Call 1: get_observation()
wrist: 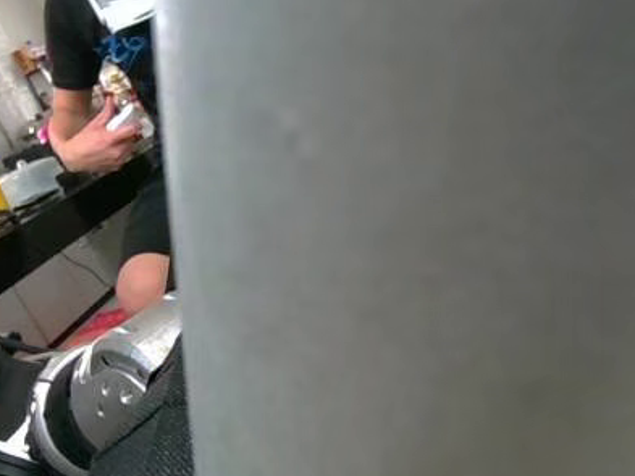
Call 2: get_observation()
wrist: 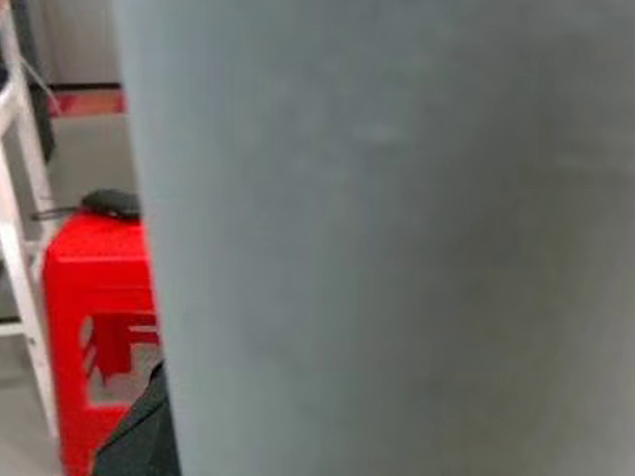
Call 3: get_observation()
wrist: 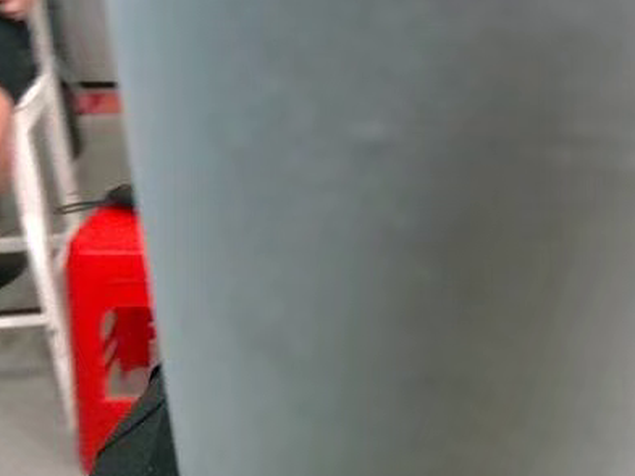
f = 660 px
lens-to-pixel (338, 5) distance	43 mm
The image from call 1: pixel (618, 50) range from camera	38 mm
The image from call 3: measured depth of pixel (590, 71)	43 mm
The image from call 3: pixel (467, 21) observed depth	42 mm
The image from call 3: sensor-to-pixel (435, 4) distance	42 mm
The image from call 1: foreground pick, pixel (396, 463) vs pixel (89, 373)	Pixel (396, 463)
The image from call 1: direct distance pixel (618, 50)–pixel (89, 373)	289 mm
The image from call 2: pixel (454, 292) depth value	47 mm
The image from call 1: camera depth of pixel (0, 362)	313 mm
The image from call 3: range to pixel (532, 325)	49 mm
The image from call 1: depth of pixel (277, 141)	45 mm
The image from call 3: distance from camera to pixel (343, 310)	50 mm
